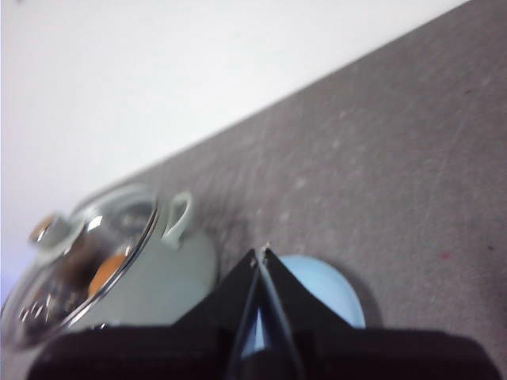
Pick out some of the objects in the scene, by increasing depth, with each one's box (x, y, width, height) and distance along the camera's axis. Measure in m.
- pot with glass lid: [2, 185, 215, 195], 0.366 m
- light blue plate: [280, 256, 85, 72], 0.369 m
- orange object: [88, 254, 38, 43], 0.443 m

